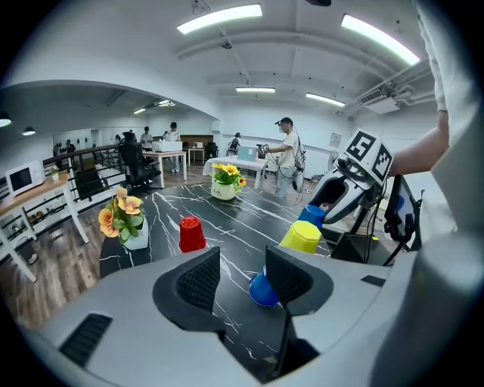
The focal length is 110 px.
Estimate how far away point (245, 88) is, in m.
2.96
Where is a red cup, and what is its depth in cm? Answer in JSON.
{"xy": [192, 239], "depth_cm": 25.2}
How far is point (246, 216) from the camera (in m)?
0.45
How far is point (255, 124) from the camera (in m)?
4.35
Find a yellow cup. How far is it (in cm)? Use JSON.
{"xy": [303, 236], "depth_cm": 14.5}
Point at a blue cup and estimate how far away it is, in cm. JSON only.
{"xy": [311, 214], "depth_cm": 20.4}
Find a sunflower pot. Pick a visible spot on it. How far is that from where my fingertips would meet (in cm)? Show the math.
Where the fingertips would meet: pixel (249, 244), depth ≈ 11.0 cm
Sunflower pot: pixel (221, 191), depth ≈ 54.6 cm
Forward = object depth - fingertip depth = 54.6 - 11.0 = 43.6 cm
Right of the fingertips ≈ -10.8 cm
Down from the fingertips ≈ -5.4 cm
Straight-line distance = √(forward² + right² + down²) = √(43.6² + (-10.8)² + (-5.4)²) = 45.2 cm
